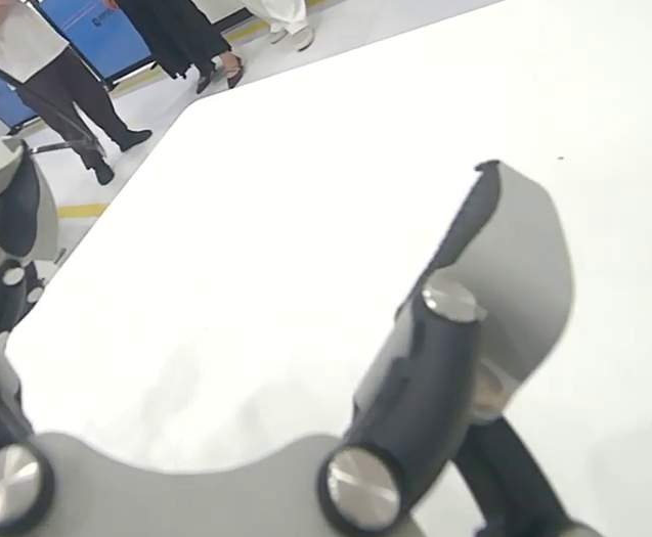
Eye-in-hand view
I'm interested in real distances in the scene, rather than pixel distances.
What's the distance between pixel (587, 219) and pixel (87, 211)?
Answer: It's about 2287 millimetres.
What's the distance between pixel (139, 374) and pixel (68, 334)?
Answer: It's about 156 millimetres.
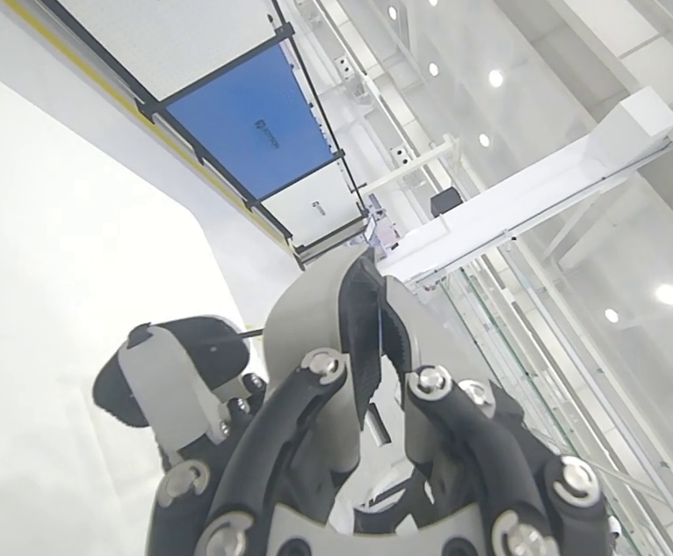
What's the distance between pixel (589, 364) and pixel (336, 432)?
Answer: It's about 5555 millimetres.
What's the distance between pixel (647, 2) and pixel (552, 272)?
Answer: It's about 2883 millimetres.
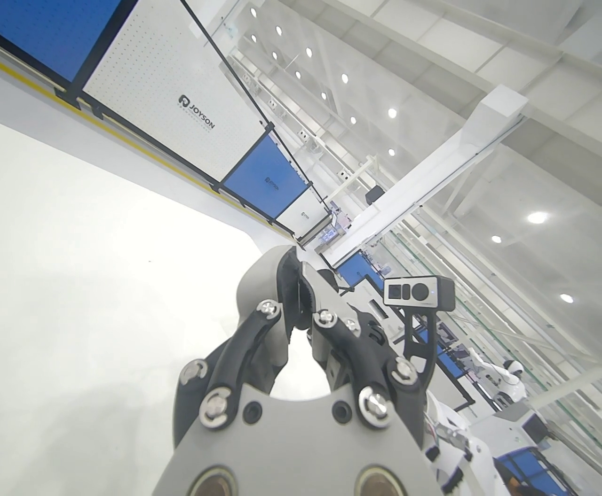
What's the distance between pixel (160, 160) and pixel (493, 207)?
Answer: It's about 4673 millimetres.
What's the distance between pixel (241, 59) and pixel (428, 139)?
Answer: It's about 4816 millimetres.
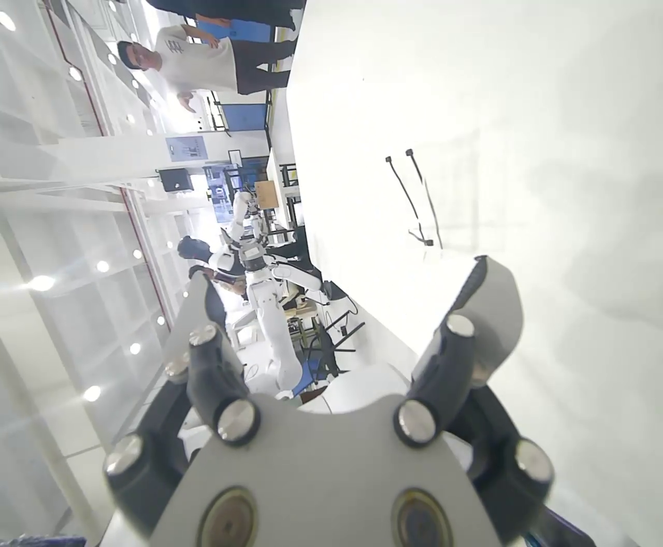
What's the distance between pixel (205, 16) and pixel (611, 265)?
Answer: It's about 2806 millimetres.
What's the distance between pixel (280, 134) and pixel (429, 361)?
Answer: It's about 4336 millimetres.
